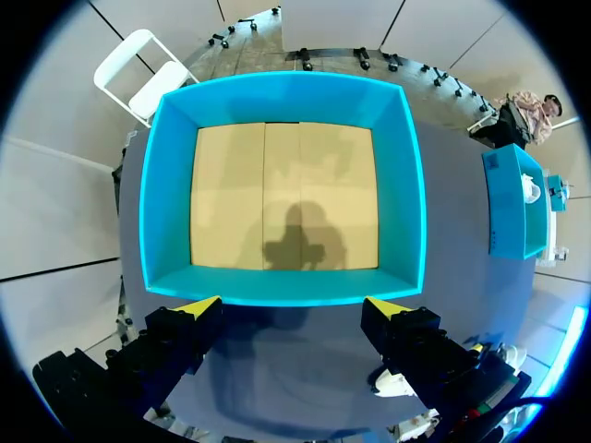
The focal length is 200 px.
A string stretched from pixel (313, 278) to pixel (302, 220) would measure 10.3 cm.
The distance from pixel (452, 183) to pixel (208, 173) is 54.6 cm.
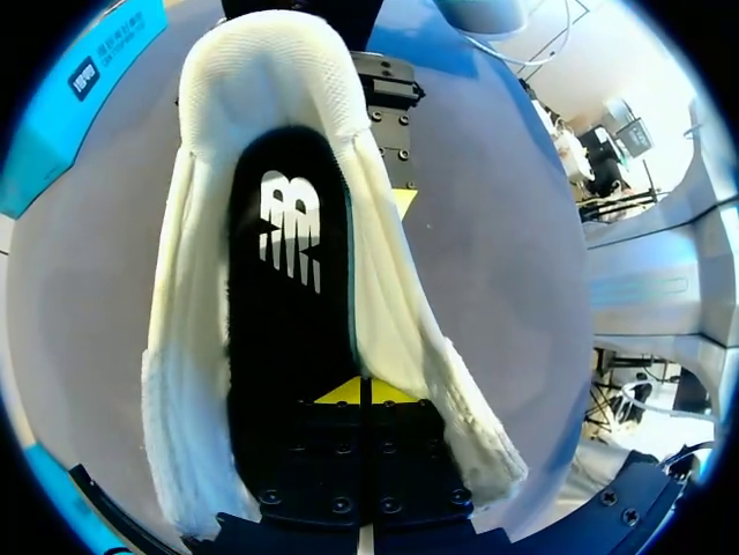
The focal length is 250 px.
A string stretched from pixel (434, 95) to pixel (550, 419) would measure 36.3 cm.
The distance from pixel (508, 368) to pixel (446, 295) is 8.8 cm.
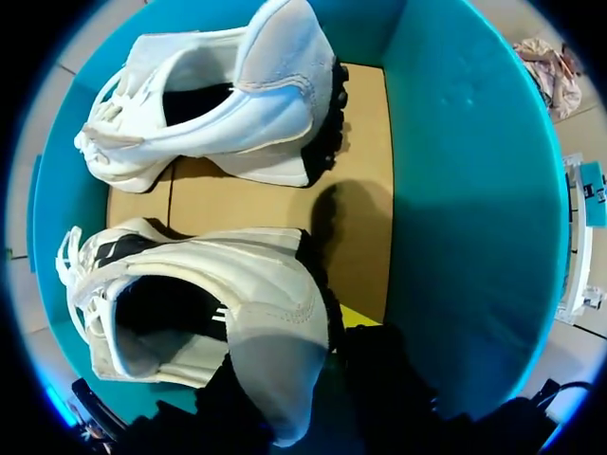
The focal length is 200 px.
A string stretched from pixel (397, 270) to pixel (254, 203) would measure 12.6 cm.
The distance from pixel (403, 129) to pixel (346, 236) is 9.7 cm.
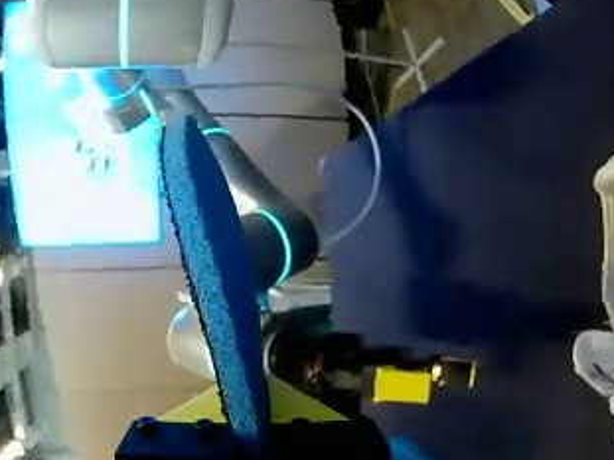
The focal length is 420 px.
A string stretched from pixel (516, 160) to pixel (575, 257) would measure 15.1 cm.
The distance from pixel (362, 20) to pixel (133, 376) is 247.8 cm.
